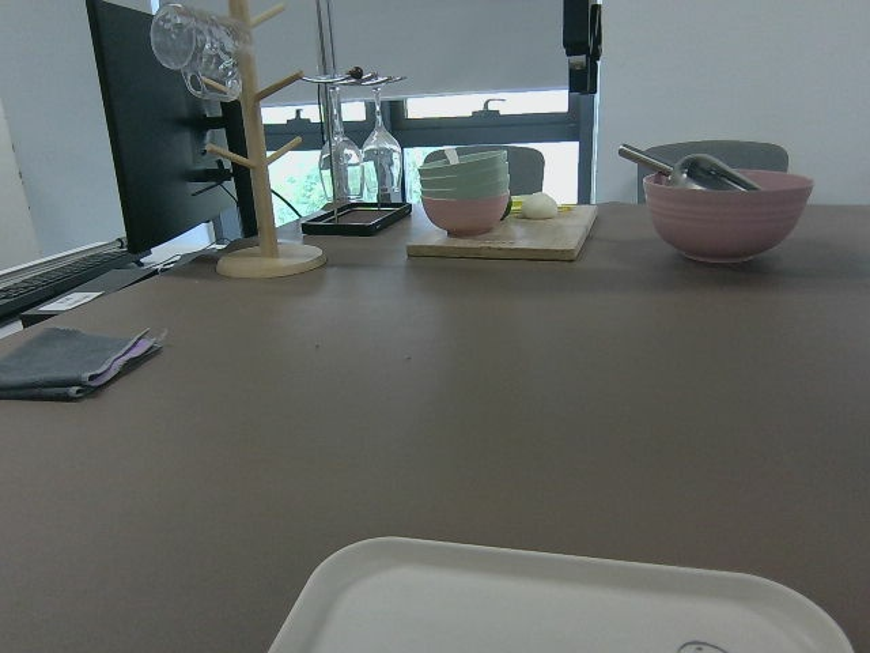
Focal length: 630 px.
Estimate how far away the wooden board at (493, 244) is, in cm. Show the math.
True size ≈ 25.5 cm
Edges: (418, 255), (589, 231)
Apparent size = √((589 - 418)² + (255 - 231)²) = 173 px
Distance = focal length · true size / apparent size = 630 · 25.5 / 173 = 92.9 cm
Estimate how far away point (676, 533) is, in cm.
31.7
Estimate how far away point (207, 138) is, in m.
1.049
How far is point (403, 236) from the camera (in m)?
1.025
